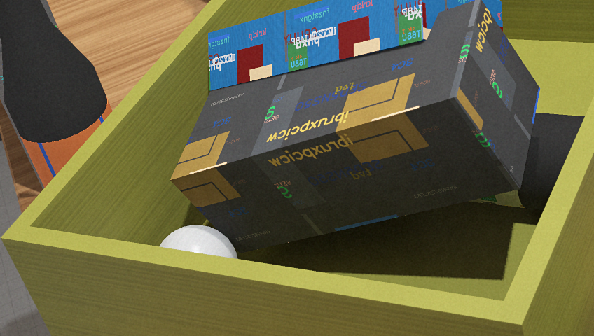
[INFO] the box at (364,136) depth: 63.7cm.
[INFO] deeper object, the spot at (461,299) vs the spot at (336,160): The spot at (336,160).
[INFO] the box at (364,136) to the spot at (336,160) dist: 2.9cm.
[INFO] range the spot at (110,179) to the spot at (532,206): 25.9cm.
